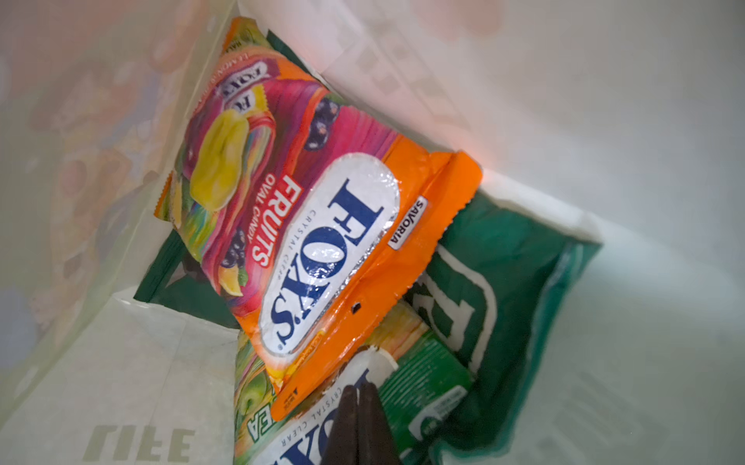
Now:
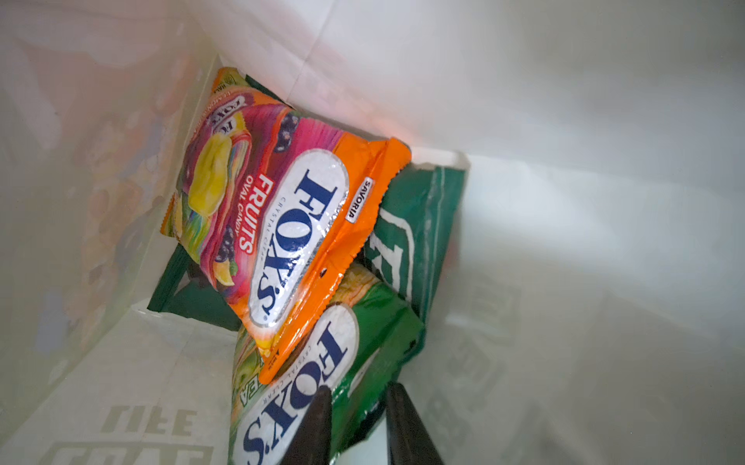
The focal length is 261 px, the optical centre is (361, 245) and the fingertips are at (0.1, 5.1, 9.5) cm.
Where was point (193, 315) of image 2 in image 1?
[187, 310]
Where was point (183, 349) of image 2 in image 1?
[176, 351]
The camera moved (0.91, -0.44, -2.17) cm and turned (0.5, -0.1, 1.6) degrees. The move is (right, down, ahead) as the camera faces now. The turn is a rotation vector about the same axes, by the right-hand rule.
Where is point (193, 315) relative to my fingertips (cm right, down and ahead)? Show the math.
Same point in image 1: (187, 310)
Lens distortion: small
Without the rotation = (187, 310) rotated by (-0.5, 0.1, -1.6) degrees = (189, 317)
Shift in x = 189 - 193 = -4 px, too small to triangulate
Depth: about 22.4 cm
Right of the camera: about -14.4 cm
Down from the camera: about 5.6 cm
Offset = (right, down, depth) - fingertips = (-14.4, 5.6, 22.4) - (0.1, 5.1, 9.5) = (-14.5, 0.5, 12.9) cm
Would the fingertips close on that exact spot? no
